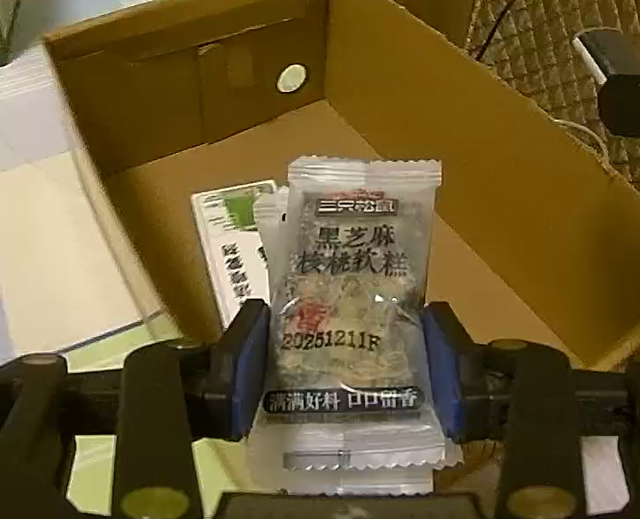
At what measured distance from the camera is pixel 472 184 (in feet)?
1.34

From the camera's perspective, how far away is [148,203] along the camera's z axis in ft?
1.49

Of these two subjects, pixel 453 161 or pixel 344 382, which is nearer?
pixel 344 382

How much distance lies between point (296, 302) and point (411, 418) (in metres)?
0.04

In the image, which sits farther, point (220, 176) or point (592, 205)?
point (220, 176)

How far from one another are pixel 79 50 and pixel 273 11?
5.52 inches

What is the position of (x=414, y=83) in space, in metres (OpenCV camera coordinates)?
(0.062, -0.114, 0.418)

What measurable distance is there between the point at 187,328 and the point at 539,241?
21.5cm

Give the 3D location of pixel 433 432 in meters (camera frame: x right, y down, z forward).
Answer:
(0.024, 0.038, 0.140)

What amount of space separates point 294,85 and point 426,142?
0.428 ft

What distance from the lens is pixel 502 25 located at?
869mm

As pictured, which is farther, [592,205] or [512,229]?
[512,229]

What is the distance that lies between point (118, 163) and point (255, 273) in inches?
6.19

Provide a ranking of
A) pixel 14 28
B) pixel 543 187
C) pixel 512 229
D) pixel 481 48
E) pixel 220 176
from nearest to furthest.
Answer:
1. pixel 543 187
2. pixel 512 229
3. pixel 220 176
4. pixel 14 28
5. pixel 481 48

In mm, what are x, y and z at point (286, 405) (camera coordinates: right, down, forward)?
(-7, 32, 142)

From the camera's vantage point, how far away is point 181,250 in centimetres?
43.1

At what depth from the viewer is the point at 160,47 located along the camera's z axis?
0.41 m

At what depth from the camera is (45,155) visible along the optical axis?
486 mm

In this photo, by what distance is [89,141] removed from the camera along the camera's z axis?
0.44 meters

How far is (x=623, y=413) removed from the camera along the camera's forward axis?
3.61 inches

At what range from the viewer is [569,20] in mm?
771

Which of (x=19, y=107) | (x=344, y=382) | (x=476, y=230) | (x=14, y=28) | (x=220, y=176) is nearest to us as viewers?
(x=344, y=382)

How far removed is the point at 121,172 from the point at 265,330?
0.36m
